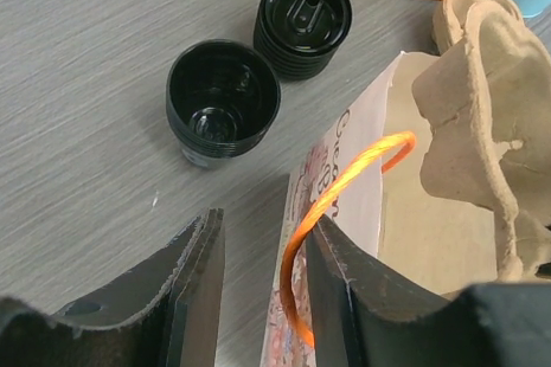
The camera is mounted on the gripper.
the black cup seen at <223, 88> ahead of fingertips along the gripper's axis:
9.4 inches.
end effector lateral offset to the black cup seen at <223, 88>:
1.6 inches to the left.
